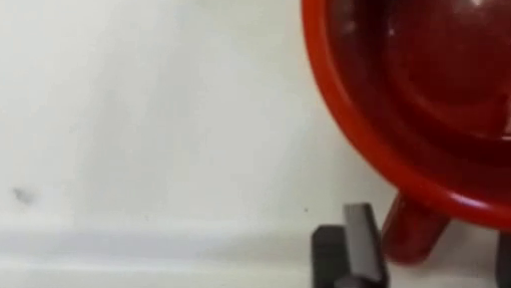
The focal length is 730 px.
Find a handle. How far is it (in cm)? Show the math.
Location: (415, 225)
Edge pixels: (385, 220), (433, 246)
Size in pixels = sqrt((433 - 385)^2 + (246 - 220)^2) = 55 px
Physical size: about 1.5 cm
Depth = focal length * physical size / size in pixels = 730 * 1.5 / 55 = 19.9 cm
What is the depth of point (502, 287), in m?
0.169
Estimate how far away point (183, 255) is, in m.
0.241
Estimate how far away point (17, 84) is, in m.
0.254
